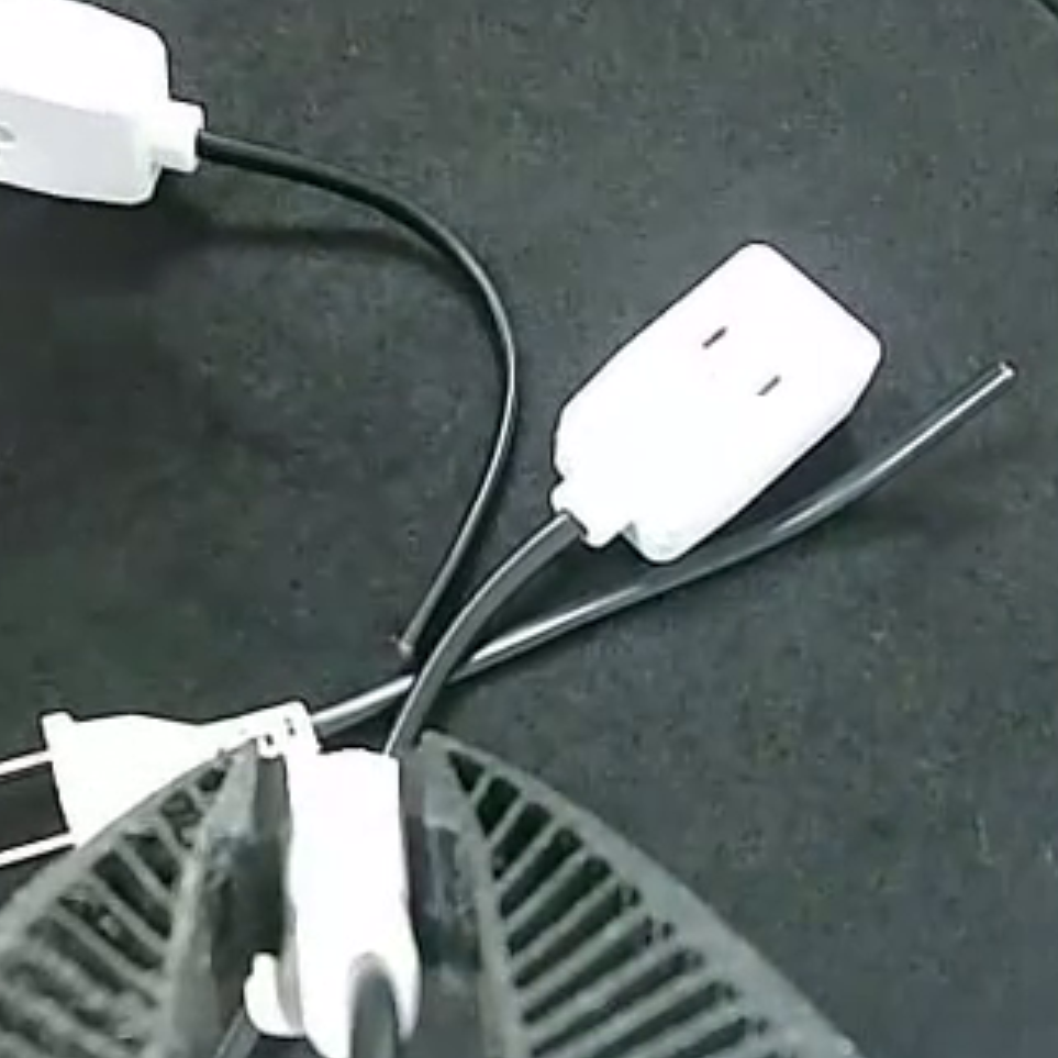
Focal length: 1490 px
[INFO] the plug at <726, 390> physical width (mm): 32
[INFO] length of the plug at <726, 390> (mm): 55
